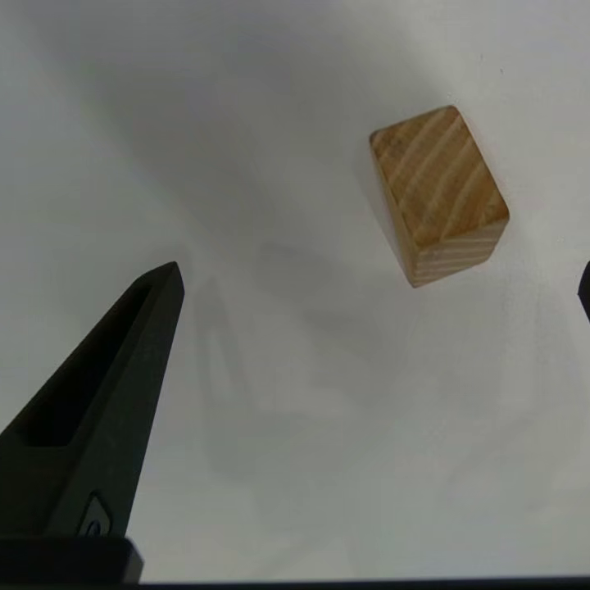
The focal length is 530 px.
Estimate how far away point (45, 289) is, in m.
0.141
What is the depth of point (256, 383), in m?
0.168
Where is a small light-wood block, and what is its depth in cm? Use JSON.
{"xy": [450, 211], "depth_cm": 13.2}
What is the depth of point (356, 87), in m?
0.133
